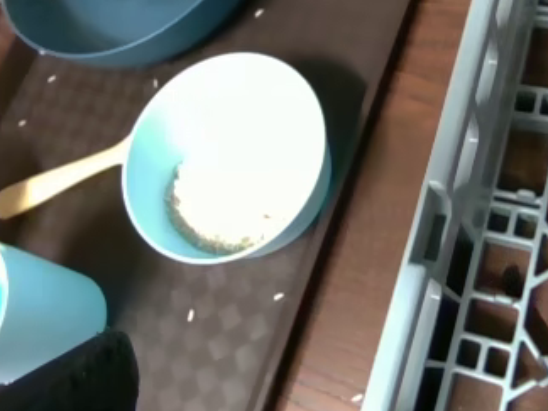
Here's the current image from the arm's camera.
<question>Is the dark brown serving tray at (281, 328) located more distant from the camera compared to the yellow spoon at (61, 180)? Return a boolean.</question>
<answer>false</answer>
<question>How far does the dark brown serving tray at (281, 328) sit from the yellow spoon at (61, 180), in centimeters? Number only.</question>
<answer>19.4</answer>
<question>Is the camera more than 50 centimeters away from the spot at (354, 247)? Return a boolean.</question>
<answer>false</answer>
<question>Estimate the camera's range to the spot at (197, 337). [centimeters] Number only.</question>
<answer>33.2</answer>
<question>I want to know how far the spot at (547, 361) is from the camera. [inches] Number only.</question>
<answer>9.4</answer>
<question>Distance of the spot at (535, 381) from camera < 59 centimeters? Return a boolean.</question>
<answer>true</answer>
